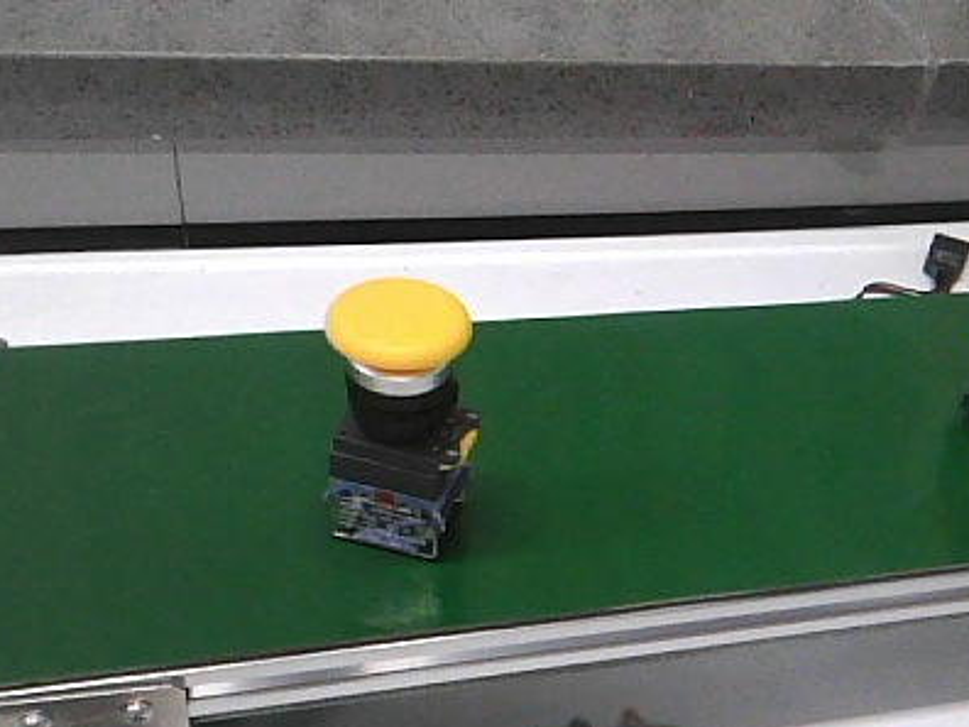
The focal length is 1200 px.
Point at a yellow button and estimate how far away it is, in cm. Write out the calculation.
Position in the image: (390, 324)
Edge pixels: (329, 325), (471, 325)
Size in the image = 471 - 329 = 142 px
Real size ~ 3.7 cm
Distance from the camera = focal length * real size / size in the image = 1200 * 3.7 / 142 = 31.3 cm
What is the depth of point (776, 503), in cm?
39.3
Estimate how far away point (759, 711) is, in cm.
42.0
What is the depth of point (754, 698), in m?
0.425
